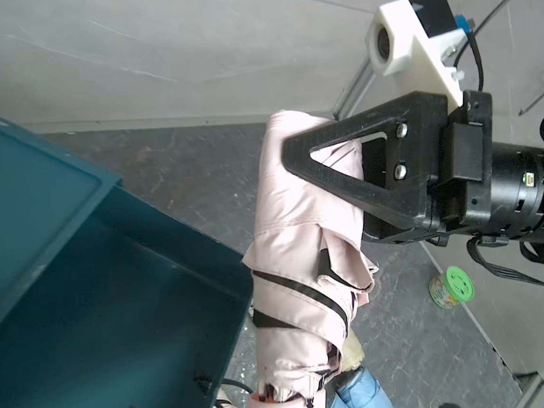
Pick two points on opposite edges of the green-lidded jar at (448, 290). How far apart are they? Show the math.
Physical size ≈ 8.4 cm
Edges: (433, 301), (469, 277)
Apparent size = sqrt((469 - 433)^2 + (301 - 277)^2) = 43 px
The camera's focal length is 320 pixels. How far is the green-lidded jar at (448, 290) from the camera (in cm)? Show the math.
Depth = focal length * physical size / apparent size = 320 * 8.4 / 43 = 62.5 cm
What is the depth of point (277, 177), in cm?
16.5
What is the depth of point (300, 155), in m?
0.163
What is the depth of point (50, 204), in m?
0.208
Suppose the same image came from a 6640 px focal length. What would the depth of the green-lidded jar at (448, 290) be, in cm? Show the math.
Depth = focal length * physical size / apparent size = 6640 * 8.4 / 43 = 1297.1 cm
